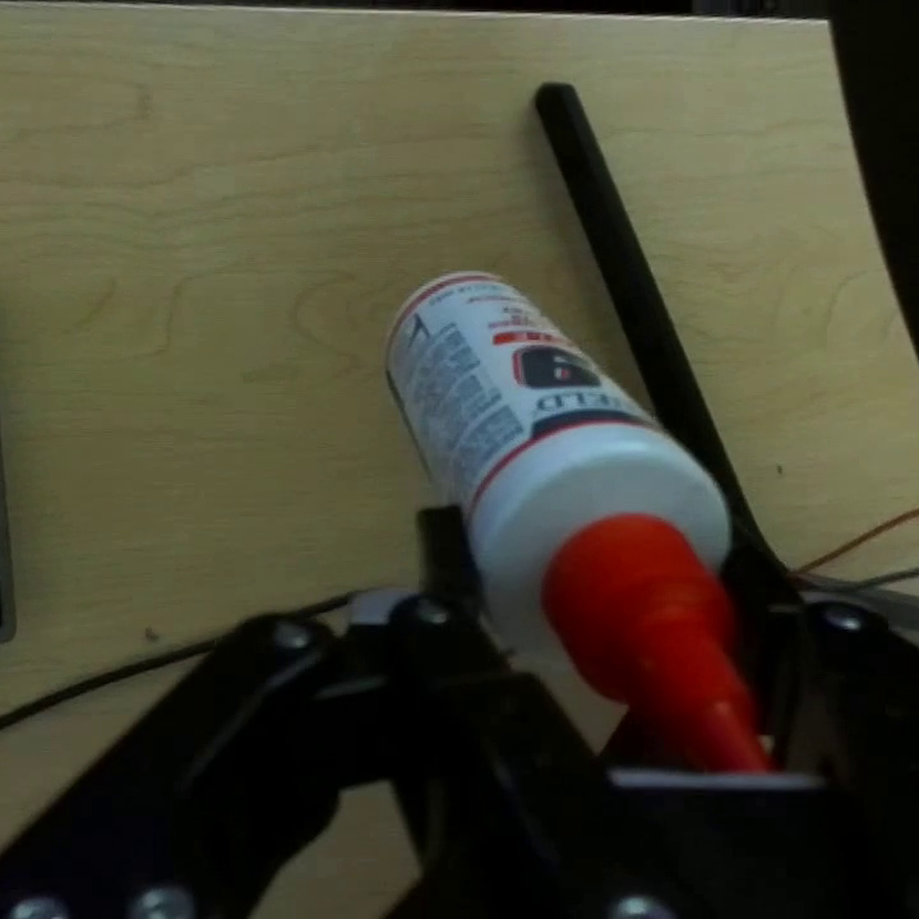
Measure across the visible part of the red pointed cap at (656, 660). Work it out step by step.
True size ≈ 2.3 cm
Endpoints: (603, 693), (732, 614)
Size in the image = √((732 - 603)² + (693 - 614)²) = 151 px
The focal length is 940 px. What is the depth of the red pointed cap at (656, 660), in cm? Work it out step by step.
Depth = focal length · true size / size in the image = 940 · 2.3 / 151 = 14.3 cm
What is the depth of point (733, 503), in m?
0.487
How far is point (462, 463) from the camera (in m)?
0.160
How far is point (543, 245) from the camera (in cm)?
44.1
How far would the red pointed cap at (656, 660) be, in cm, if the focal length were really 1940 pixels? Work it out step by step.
Depth = focal length · true size / size in the image = 1940 · 2.3 / 151 = 29.5 cm
